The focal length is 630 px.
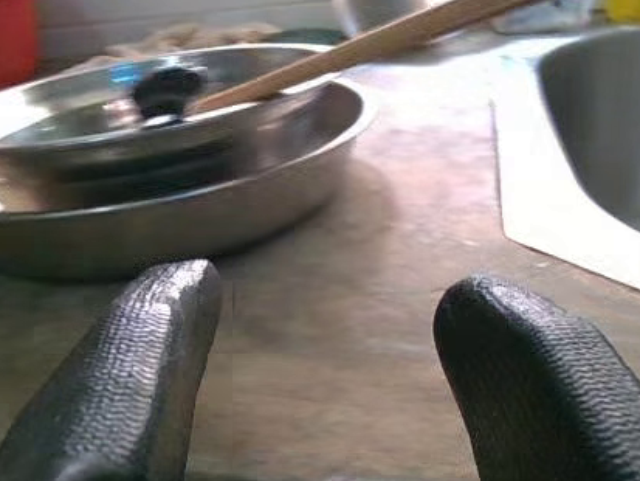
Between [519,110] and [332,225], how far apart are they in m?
0.162

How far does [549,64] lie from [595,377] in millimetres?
444

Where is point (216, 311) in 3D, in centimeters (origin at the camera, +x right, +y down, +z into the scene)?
(-1.7, 1.1, 10.2)

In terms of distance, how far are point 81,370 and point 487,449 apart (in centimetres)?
5.3

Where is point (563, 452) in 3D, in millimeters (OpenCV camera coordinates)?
(25, 22, 67)

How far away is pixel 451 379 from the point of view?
0.099m

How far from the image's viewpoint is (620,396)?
6.6 centimetres

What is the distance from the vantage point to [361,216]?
0.784ft

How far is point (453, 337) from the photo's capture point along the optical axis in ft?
0.323

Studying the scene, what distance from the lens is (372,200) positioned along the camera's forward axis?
0.822 feet

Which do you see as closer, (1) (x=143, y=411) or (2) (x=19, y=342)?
(1) (x=143, y=411)

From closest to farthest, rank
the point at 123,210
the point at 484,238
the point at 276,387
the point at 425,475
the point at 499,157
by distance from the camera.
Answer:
the point at 425,475, the point at 276,387, the point at 123,210, the point at 484,238, the point at 499,157

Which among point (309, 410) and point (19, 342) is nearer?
point (309, 410)

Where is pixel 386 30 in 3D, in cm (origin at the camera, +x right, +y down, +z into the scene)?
(1.7, -5.3, 15.8)

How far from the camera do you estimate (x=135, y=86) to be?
0.822ft

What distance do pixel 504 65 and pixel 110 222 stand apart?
33.8 centimetres

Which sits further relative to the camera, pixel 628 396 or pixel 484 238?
pixel 484 238

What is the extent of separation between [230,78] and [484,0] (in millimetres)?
184

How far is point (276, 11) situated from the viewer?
0.659 metres

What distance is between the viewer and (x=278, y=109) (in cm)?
19.8

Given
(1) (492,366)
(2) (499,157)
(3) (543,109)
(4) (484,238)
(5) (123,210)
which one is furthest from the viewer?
(3) (543,109)

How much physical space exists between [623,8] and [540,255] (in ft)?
1.409

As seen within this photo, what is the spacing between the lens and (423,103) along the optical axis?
1.233 ft
